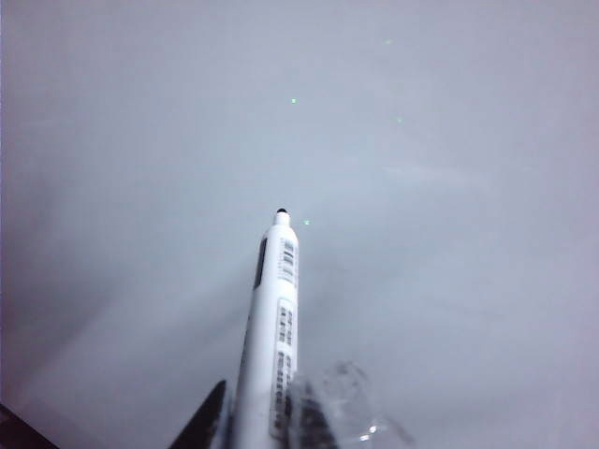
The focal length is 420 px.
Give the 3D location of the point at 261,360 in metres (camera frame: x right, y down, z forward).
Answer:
(-0.010, 0.033, 0.103)

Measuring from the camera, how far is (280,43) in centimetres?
27.9

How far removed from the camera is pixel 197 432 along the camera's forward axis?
0.077m

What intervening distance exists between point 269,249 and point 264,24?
0.644 ft

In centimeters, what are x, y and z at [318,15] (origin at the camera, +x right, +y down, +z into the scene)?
(0.9, -13.3, 27.4)

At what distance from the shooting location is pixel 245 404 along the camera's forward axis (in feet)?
0.304

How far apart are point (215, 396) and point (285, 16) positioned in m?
0.258

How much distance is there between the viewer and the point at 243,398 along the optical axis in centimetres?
9.5

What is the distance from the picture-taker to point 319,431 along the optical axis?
78 mm

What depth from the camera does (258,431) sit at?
87mm

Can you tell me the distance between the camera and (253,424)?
3.46 inches

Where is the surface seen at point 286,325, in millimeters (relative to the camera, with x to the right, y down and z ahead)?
(-5, 28, 116)

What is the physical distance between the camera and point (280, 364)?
0.338 feet

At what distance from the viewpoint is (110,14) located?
12.22 inches
